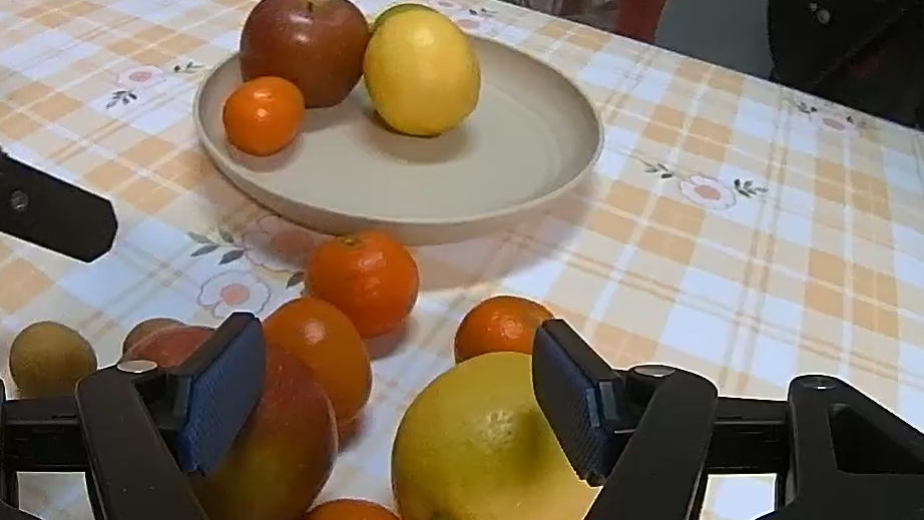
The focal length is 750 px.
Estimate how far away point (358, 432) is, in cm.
22.7
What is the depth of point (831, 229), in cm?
33.7
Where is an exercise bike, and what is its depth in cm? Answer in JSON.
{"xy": [886, 22], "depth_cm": 110.5}
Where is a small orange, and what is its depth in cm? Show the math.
Pixel: (263, 113)
Endpoints: (222, 116), (303, 116)
Apparent size = 303 - 222 = 81 px
Real size ≈ 3.7 cm
Depth = focal length × real size / apparent size = 750 × 3.7 / 81 = 34.3 cm
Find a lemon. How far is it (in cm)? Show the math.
Pixel: (419, 72)
Endpoints: (421, 7), (421, 135)
Apparent size = 135 - 7 = 128 px
Real size ≈ 6.3 cm
Depth = focal length × real size / apparent size = 750 × 6.3 / 128 = 36.9 cm
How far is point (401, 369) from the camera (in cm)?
25.3
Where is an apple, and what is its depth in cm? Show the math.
Pixel: (308, 36)
Endpoints: (246, 21), (362, 67)
Apparent size = √((362 - 246)² + (67 - 21)²) = 125 px
Real size ≈ 6.3 cm
Depth = focal length × real size / apparent size = 750 × 6.3 / 125 = 37.8 cm
